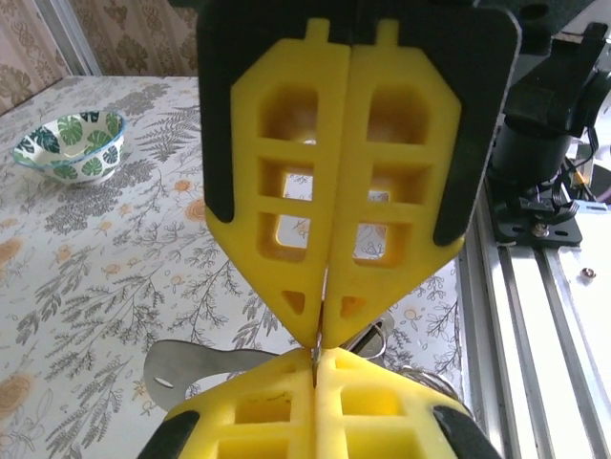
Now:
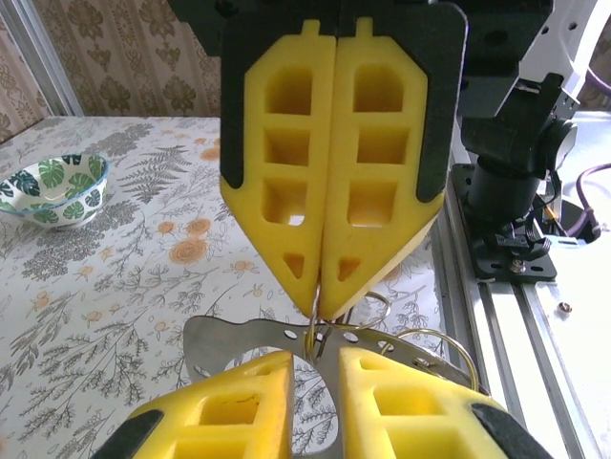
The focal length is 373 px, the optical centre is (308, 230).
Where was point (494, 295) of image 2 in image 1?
[513, 258]
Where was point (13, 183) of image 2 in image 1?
[34, 139]
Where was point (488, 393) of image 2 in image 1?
[502, 354]
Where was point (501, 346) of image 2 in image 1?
[518, 309]
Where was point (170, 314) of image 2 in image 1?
[186, 268]
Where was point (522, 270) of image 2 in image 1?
[545, 234]
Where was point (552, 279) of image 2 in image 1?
[577, 244]
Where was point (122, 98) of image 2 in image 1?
[140, 58]
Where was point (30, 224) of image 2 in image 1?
[51, 180]
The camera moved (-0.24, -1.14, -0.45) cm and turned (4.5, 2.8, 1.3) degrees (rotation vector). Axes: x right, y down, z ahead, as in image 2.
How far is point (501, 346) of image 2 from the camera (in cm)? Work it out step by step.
In image 1: (518, 309)
Lens distortion: small
With the camera's turn undone = (518, 309) rotated by (-4.5, -2.8, -1.3) degrees = (500, 333)
Parallax in y = 333 - 346 = -13 px
Pixels from centre = 333 - 230 = 103 px
Depth = (focal length * move down - pixels from centre * move ahead) / parallax = (373 * (-1.14) - 103 * (-0.45)) / (-13) = (-425.22 - (-46.35)) / (-13) = -378.87 / (-13) = 29.1 cm
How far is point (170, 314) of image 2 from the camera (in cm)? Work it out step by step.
In image 1: (186, 268)
Lens distortion: small
With the camera's turn undone = (186, 268) rotated by (-4.5, -2.8, -1.3) degrees = (165, 302)
Parallax in y = 302 - 314 = -12 px
Pixels from centre = 302 - 230 = 72 px
Depth = (focal length * move down - pixels from centre * move ahead) / parallax = (373 * (-1.14) - 72 * (-0.45)) / (-12) = (-425.22 - (-32.4)) / (-12) = -392.82 / (-12) = 32.7 cm
